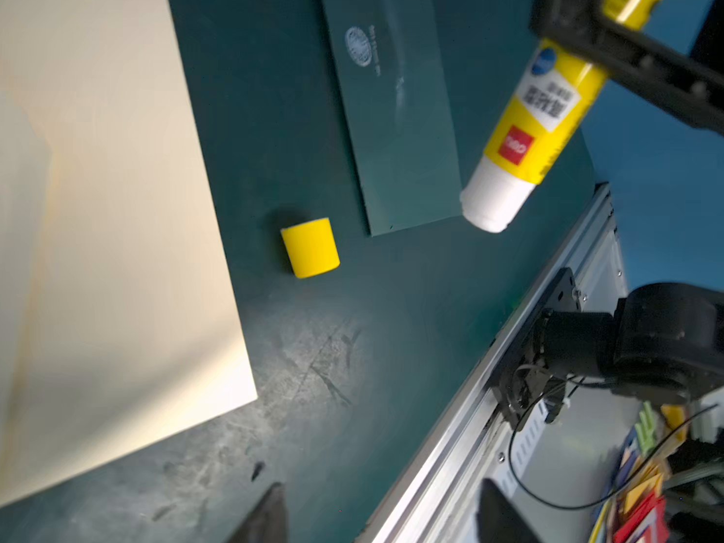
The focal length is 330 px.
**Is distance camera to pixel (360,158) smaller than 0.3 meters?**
yes

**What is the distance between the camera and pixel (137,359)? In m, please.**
0.141

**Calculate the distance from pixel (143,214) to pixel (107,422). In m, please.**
0.080

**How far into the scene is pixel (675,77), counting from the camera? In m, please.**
0.090

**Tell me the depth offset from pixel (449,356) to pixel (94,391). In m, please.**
-0.124

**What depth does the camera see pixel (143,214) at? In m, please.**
0.145

